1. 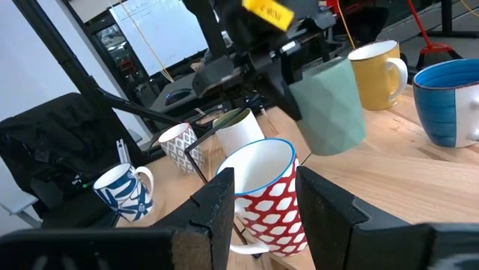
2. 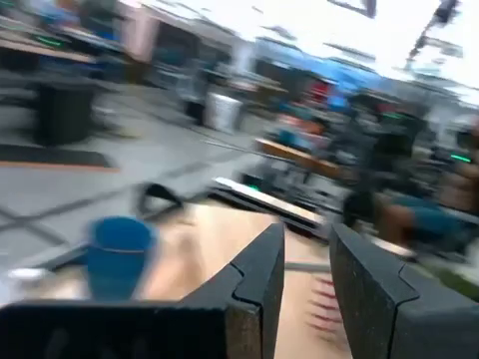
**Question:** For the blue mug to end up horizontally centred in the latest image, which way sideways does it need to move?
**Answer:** right

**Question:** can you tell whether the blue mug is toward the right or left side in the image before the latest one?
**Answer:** right

